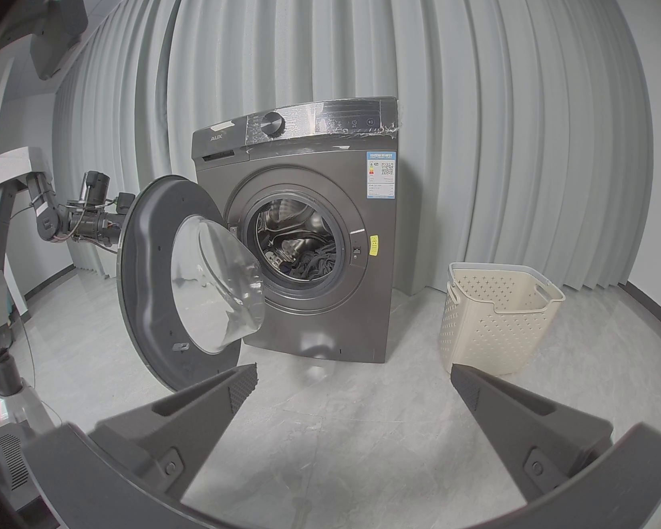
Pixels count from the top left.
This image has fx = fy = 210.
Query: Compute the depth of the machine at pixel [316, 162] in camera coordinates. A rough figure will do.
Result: 477 millimeters
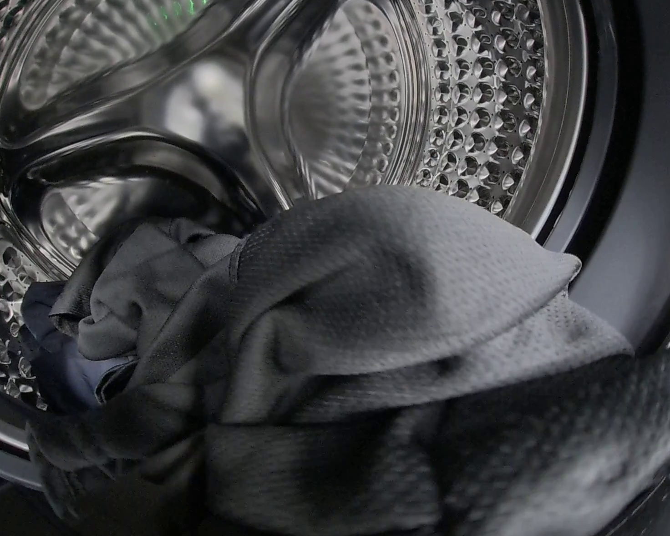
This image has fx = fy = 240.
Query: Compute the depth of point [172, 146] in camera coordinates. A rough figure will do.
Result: 171 millimeters
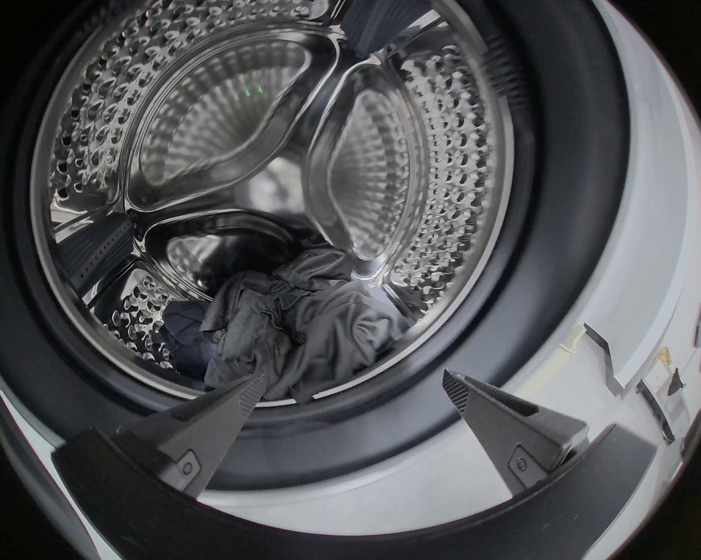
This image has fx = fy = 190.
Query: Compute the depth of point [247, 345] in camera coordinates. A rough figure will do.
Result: 168 millimeters
